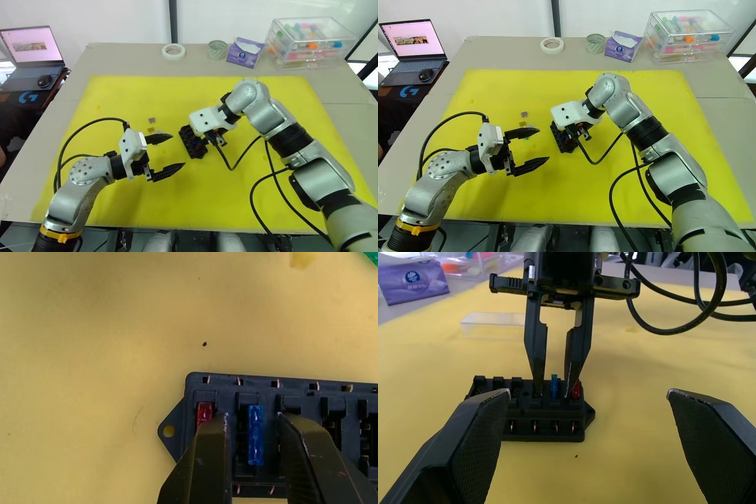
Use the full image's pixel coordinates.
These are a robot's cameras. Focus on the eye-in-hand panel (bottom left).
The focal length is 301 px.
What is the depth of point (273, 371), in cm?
13.6
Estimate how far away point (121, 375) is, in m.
0.126
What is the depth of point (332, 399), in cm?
11.1
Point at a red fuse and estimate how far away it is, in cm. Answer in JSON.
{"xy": [204, 413], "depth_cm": 10.7}
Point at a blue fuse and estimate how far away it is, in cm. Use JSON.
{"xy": [254, 434], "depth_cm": 10.4}
